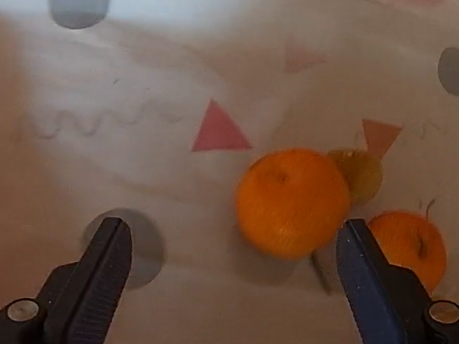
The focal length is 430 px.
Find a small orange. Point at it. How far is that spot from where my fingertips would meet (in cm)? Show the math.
Where the fingertips would meet: pixel (232, 224), depth ~ 13.1 cm
Small orange: pixel (293, 195), depth ~ 14.4 cm
Forward = object depth - fingertip depth = 14.4 - 13.1 = 1.3 cm
Right of the fingertips ~ 2.0 cm
Down from the fingertips ~ -0.7 cm
Total distance = sqrt(forward**2 + right**2 + down**2) = sqrt(1.3**2 + 2.0**2 + (-0.7)**2) = 2.5 cm
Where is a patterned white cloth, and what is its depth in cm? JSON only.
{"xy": [254, 5], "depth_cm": 21.2}
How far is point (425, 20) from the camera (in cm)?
23.6
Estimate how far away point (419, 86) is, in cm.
23.5
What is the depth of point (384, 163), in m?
0.201
